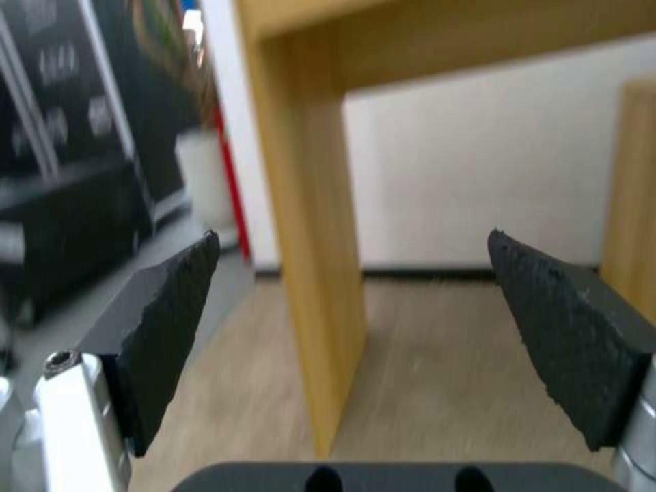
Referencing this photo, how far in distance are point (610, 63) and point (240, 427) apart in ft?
3.945

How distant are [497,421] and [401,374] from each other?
0.790ft

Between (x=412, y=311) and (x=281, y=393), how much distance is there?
46.2 cm

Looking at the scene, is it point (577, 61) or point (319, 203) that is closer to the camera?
point (319, 203)

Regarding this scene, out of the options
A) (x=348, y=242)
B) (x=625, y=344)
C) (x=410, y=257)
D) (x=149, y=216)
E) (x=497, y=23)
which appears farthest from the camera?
(x=149, y=216)

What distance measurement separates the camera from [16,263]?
1437 millimetres

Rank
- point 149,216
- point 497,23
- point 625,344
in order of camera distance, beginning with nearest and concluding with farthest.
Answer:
1. point 625,344
2. point 497,23
3. point 149,216

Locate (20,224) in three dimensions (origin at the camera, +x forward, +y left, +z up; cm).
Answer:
(144.3, 137.1, 7.0)

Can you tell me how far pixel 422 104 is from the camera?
3.417 feet

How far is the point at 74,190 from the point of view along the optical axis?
1.668 m

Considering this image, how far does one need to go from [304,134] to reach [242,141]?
76.7 cm

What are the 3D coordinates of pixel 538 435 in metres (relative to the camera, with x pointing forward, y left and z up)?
(0.678, -0.436, -0.297)

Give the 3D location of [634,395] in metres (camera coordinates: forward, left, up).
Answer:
(0.070, -0.065, -0.024)

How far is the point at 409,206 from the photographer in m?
1.157

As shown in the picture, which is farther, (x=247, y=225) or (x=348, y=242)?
(x=247, y=225)

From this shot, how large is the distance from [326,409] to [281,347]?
1.259 ft

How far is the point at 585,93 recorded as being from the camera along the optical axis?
0.888 meters

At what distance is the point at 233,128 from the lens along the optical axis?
1.286 meters

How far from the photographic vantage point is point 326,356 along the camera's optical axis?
724mm

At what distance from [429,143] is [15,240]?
175.9 cm

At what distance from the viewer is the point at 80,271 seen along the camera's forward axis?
66.66 inches

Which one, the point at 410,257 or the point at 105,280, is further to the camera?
the point at 105,280

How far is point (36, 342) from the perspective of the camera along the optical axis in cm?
137.8
